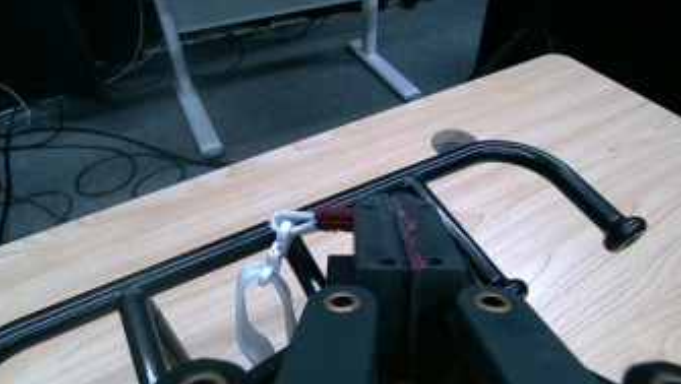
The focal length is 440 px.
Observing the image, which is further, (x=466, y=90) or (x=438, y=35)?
(x=438, y=35)

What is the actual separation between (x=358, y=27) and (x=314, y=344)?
2164 millimetres

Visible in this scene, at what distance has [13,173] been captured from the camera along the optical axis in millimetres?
1391

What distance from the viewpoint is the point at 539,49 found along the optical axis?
1404 mm

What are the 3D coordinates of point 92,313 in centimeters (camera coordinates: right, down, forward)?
(-6.3, 3.1, 11.1)

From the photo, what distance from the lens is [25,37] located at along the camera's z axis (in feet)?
4.547

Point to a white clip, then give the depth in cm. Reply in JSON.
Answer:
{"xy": [259, 299], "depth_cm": 32.7}

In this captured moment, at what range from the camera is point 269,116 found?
1581 mm

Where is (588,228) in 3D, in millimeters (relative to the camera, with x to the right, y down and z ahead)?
(212, 31, 371)

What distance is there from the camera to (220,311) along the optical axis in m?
0.319

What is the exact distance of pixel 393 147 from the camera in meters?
0.450

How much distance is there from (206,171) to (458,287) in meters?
1.389

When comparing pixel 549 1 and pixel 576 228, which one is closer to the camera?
pixel 576 228

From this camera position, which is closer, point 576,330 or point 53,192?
point 576,330

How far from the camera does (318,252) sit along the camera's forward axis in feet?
1.162

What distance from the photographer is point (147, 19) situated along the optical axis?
173.1cm

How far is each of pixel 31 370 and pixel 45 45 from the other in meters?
1.402

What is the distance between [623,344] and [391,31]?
197.4cm
